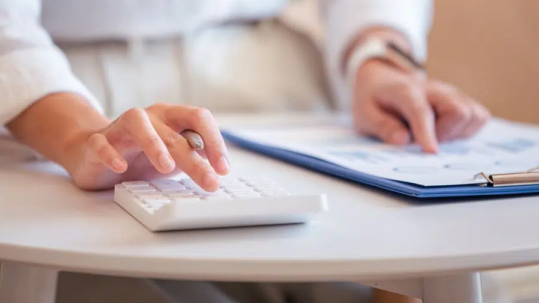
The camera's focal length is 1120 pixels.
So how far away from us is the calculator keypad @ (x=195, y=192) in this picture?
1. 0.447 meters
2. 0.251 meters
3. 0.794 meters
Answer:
3. 0.794 meters
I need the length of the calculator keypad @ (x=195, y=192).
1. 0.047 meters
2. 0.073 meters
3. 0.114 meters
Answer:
3. 0.114 meters
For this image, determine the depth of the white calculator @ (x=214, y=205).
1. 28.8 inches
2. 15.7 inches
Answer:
1. 28.8 inches
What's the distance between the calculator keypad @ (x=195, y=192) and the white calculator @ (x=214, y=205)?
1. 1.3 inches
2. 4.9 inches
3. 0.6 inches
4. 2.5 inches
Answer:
4. 2.5 inches
